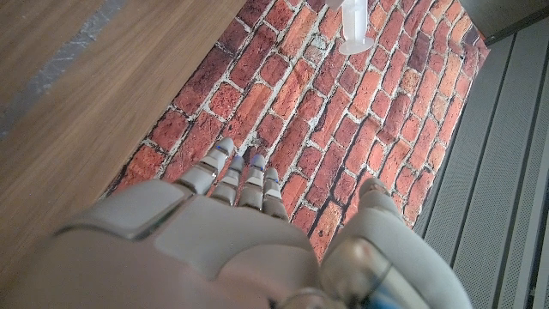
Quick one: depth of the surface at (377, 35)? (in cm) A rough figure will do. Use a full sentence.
The range from the camera to the surface at (377, 35) is 67 cm.
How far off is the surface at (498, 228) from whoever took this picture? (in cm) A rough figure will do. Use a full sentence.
Seen from the camera, the surface at (498, 228) lies at a depth of 100 cm.
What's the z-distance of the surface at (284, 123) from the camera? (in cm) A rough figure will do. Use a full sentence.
The distance from the camera to the surface at (284, 123) is 55 cm.
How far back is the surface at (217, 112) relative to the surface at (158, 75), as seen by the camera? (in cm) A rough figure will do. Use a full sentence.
The camera's distance to the surface at (217, 112) is greater than its distance to the surface at (158, 75) by 15 cm.
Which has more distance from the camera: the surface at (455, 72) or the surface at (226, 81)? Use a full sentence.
For the surface at (226, 81) versus the surface at (455, 72), the deeper object is the surface at (455, 72).
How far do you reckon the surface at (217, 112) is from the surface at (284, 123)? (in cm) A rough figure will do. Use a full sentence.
The Euclidean distance from the surface at (217, 112) to the surface at (284, 123) measures 18 cm.
